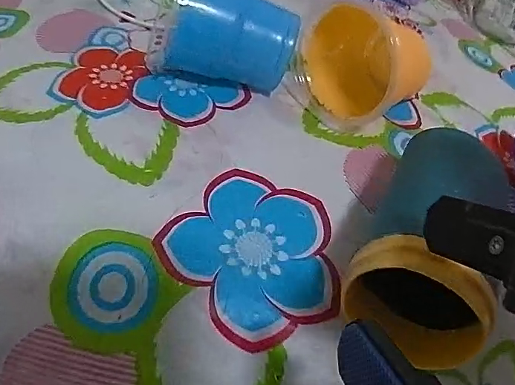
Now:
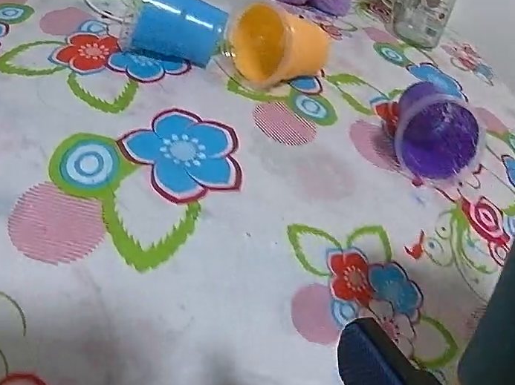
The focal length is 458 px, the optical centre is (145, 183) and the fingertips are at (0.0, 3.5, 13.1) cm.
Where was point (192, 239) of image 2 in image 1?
out of view
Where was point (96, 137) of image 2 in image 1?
[122, 236]
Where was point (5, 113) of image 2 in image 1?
out of view
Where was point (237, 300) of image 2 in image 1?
out of view
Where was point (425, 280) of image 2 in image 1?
out of view
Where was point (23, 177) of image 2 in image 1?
[12, 315]
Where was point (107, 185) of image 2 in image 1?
[142, 325]
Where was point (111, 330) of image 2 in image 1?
out of view
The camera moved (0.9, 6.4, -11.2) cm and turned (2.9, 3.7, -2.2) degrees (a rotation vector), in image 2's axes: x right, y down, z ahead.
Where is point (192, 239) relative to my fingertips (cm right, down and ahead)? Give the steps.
Match in image 1: out of view, so can't triangulate
Depth by eye: about 26.0 cm
Right of the camera = (x - centre x) * depth / focal length = (192 - 145) * 26.0 / 458 = 2.7 cm
Down from the camera = (y - centre y) * depth / focal length = (239 - 183) * 26.0 / 458 = 3.2 cm
From the fingertips = (right, down, depth) - fingertips = (2.7, 3.2, 26.0) - (0.0, 3.5, 13.1) = (2.7, -0.3, 12.9) cm
Between the fingers? no
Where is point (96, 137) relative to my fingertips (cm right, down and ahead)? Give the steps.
Match in image 1: (122, 236)
Lens distortion: small
Corrected for the turn = (122, 236) rotated by (-2.9, -3.7, 2.2) degrees = (89, 259)
Parallax in y = 259 - 137 = 122 px
Pixels from centre = 259 - 183 = 76 px
Depth = (focal length * move down - pixels from centre * move ahead) / parallax = (458 * 6.4 - 76 * (-11.2)) / 122 = (2931.2 - (-851.2)) / 122 = 3782.4 / 122 = 31.0 cm
Right of the camera = (x - centre x) * depth / focal length = (96 - 145) * 31.0 / 458 = -3.3 cm
Down from the camera = (y - centre y) * depth / focal length = (137 - 183) * 31.0 / 458 = -3.1 cm
From the fingertips = (right, down, depth) - fingertips = (-3.3, -3.1, 31.0) - (0.0, 3.5, 13.1) = (-3.3, -6.6, 17.9) cm
Between the fingers? no
